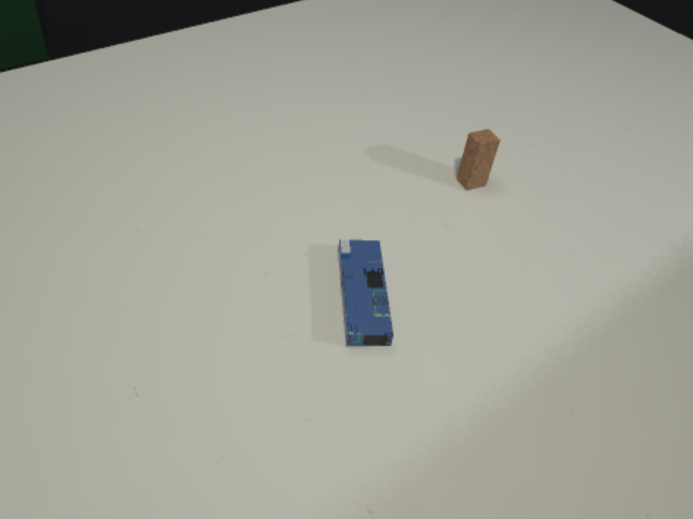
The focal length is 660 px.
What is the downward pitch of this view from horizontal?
45°

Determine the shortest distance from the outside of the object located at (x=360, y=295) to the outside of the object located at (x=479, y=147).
12.8 cm

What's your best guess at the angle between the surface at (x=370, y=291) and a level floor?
0°

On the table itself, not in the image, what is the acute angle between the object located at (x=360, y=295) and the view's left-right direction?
86°

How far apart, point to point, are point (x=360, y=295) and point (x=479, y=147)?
19.2 cm

